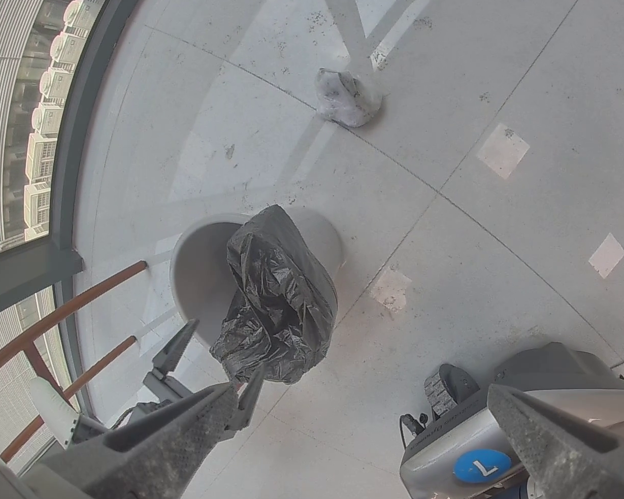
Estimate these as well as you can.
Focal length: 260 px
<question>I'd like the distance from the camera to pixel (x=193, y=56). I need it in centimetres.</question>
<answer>Roughly 48.9 centimetres.</answer>
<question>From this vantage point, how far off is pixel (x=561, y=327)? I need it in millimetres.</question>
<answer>The depth is 407 millimetres.</answer>
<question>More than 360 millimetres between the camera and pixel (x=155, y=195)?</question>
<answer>yes</answer>
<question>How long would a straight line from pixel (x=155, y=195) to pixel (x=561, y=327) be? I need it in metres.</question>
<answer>That's roughly 1.020 metres.</answer>
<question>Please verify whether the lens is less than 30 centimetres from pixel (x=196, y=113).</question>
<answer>no</answer>
